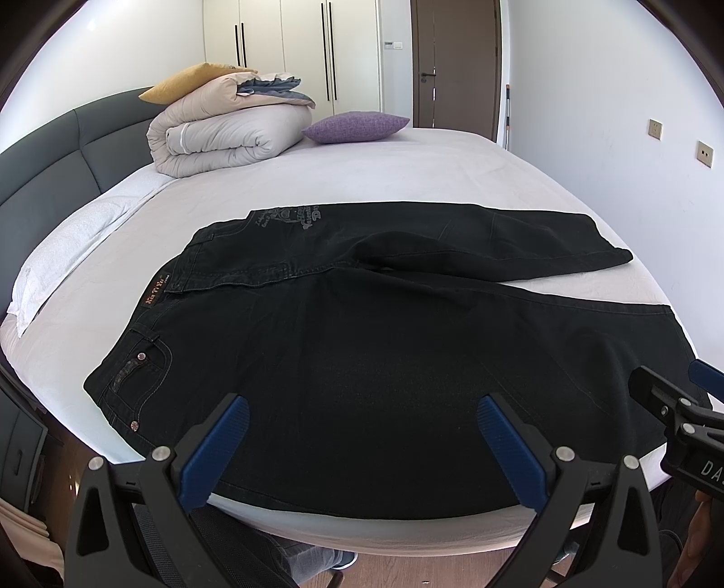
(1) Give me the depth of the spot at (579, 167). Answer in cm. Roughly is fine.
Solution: About 119 centimetres.
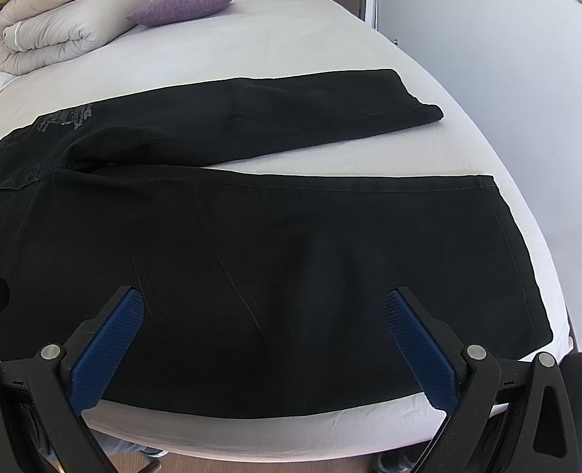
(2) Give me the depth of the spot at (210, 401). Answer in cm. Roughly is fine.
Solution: About 18 centimetres.
